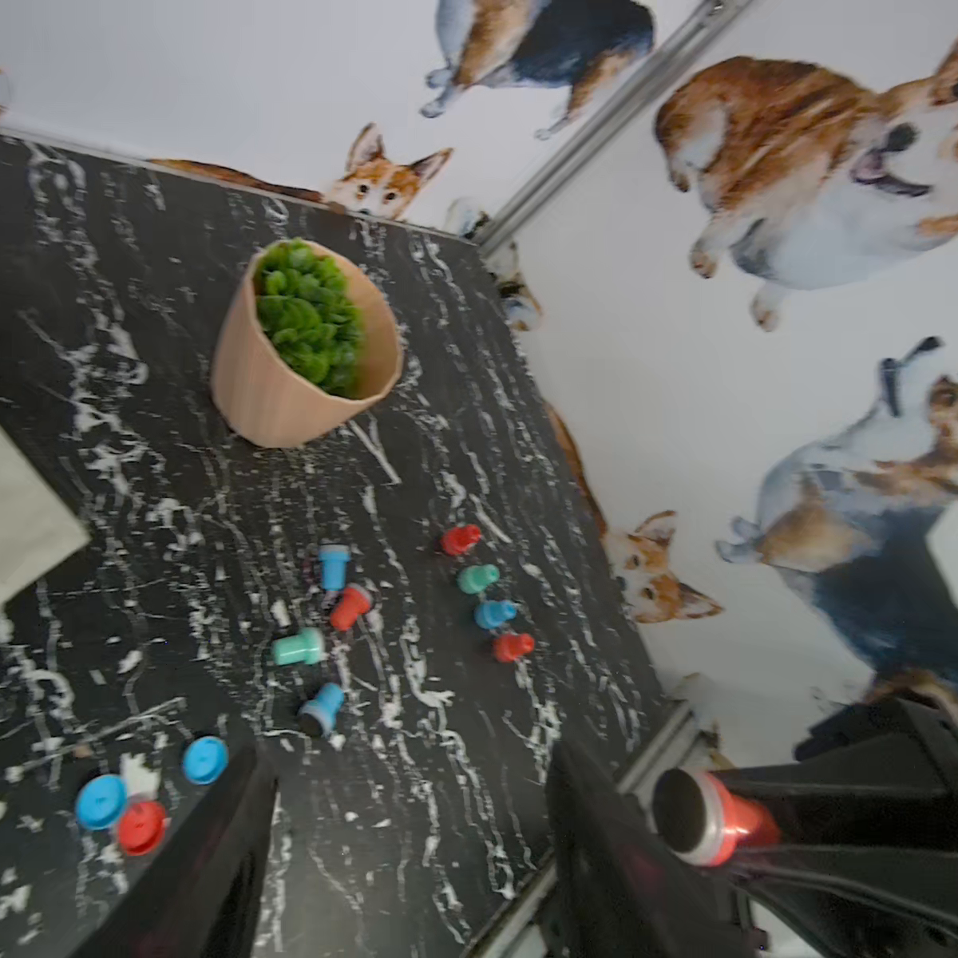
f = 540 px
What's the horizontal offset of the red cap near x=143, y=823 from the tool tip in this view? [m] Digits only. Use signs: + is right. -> -0.168
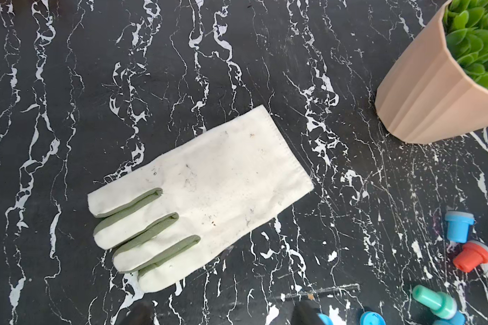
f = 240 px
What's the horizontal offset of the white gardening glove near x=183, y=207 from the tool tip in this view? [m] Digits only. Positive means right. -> -0.049
